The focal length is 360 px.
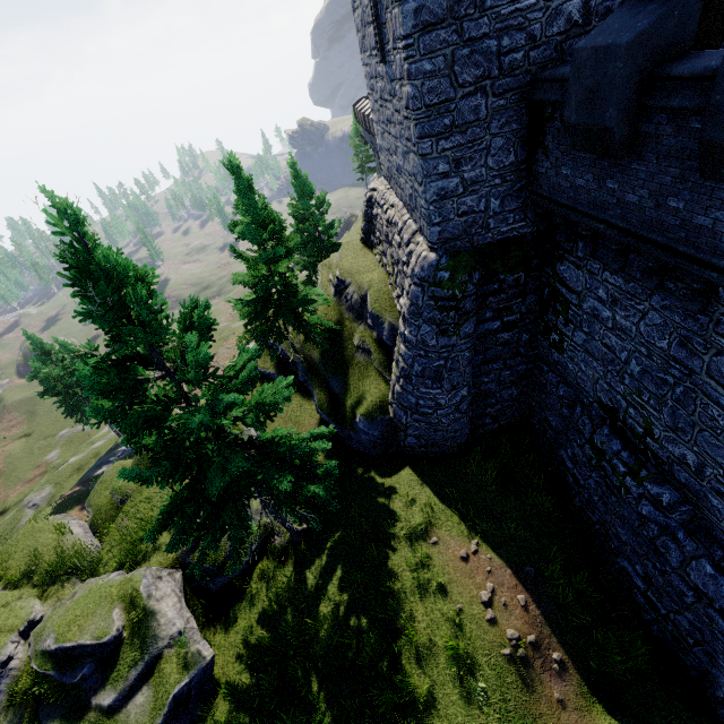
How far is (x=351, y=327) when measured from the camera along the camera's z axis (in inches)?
712

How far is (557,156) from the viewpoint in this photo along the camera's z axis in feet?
28.7

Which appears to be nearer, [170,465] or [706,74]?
[706,74]

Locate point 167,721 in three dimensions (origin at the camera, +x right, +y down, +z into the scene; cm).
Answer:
(-538, 995, 1003)

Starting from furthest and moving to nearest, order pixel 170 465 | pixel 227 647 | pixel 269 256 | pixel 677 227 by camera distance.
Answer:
pixel 269 256 > pixel 227 647 > pixel 170 465 > pixel 677 227

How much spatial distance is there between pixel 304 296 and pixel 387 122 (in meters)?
7.28

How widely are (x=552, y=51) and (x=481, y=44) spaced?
1.77 meters

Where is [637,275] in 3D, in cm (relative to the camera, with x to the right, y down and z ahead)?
(622, -195, 817)

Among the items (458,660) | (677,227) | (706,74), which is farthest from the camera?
(458,660)

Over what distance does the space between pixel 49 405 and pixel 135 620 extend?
238 feet

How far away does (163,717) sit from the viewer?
32.6 feet

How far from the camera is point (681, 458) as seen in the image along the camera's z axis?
28.2 feet

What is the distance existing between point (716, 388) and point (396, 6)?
10.6 m

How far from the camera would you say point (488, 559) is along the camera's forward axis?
36.3ft

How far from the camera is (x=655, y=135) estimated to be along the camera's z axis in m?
6.25

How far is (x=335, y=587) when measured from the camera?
11906mm

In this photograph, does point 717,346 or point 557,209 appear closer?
point 717,346

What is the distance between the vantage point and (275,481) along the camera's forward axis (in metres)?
8.71

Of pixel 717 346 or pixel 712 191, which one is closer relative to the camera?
pixel 712 191

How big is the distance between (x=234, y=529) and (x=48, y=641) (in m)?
8.81

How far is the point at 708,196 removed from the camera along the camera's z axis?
5723mm

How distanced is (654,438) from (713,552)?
2.68 metres

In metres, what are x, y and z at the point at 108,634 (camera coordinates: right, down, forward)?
(-7.62, 8.17, 10.87)
